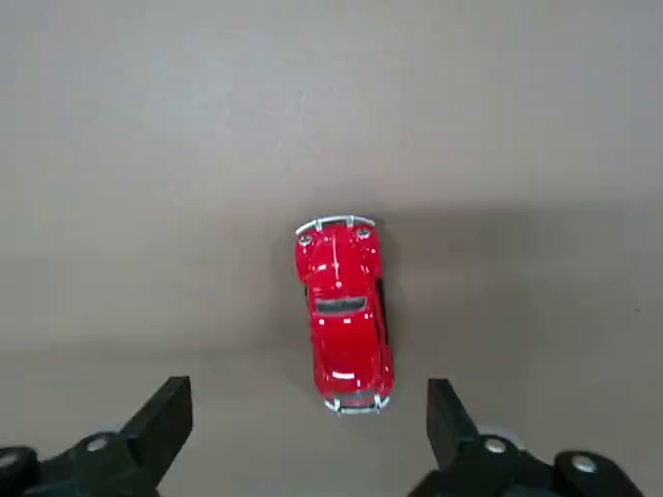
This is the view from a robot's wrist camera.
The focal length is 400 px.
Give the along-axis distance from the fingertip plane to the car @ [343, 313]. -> Around 0.046 m to go.
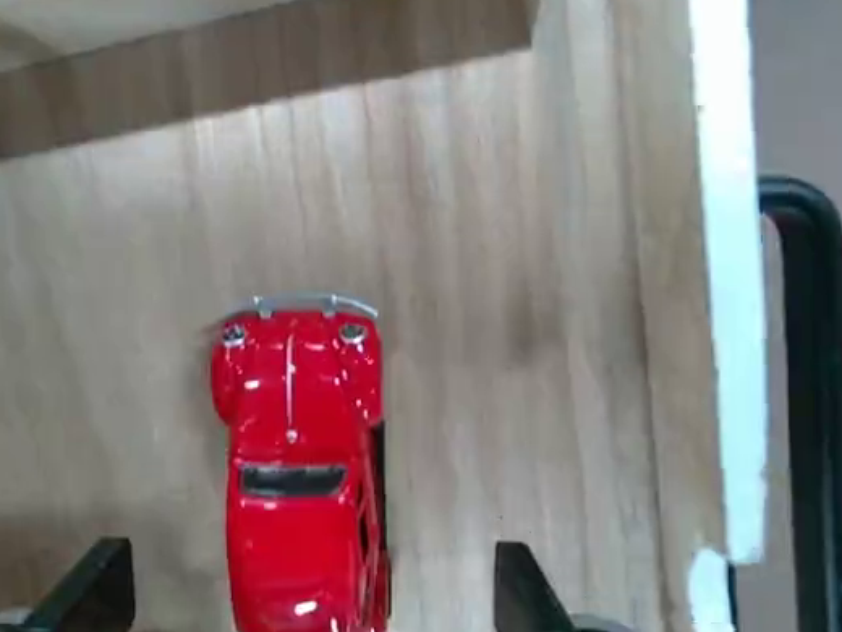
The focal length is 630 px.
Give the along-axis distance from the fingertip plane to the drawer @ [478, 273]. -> Around 0.021 m to go.
